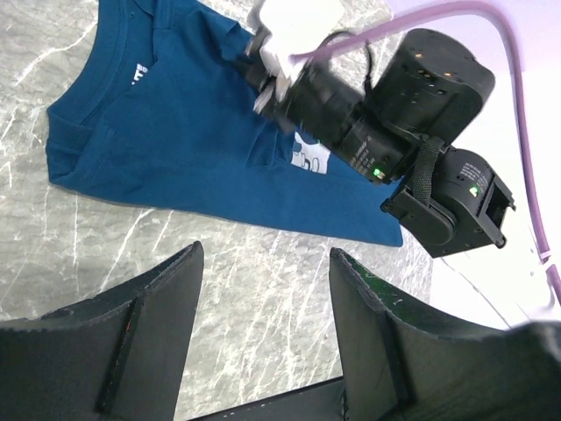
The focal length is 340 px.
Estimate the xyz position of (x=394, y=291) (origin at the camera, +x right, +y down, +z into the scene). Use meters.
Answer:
(0.032, 0.022, 0.095)

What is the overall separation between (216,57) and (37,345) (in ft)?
1.265

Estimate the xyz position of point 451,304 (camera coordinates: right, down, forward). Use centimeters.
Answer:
(42.9, 22.9, 84.6)

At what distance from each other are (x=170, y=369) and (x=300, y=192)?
0.398 m

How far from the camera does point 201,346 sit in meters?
0.394

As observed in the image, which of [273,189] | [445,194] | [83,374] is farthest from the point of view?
[273,189]

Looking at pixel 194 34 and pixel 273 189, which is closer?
pixel 194 34

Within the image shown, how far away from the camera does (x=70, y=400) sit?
0.061 meters

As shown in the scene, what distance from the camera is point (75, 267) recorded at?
301mm

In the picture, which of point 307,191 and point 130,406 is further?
point 307,191

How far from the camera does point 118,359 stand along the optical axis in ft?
0.241

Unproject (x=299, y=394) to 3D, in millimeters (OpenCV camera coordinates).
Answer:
(30, 274, 514)

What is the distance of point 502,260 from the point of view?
27.0 cm

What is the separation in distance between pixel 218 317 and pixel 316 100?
274 millimetres

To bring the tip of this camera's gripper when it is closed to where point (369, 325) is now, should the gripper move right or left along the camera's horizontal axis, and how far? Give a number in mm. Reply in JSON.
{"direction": "right", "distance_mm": 28}

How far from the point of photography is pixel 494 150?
0.842 meters

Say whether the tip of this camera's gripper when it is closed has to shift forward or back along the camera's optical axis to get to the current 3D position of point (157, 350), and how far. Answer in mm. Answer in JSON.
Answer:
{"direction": "back", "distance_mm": 53}

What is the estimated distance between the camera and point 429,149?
246 mm

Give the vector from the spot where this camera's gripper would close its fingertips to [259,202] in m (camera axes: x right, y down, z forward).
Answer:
(-0.019, -0.031, 0.289)

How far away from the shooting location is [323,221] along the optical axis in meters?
0.535

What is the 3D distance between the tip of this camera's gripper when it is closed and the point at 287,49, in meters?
0.148

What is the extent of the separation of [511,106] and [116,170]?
0.921m

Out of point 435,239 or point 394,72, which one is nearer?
point 394,72

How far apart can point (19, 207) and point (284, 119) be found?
22.9 cm

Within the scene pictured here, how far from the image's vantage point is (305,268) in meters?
0.519

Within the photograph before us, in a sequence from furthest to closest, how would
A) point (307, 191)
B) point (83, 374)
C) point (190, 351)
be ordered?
point (307, 191), point (190, 351), point (83, 374)

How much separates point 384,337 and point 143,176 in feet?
0.988
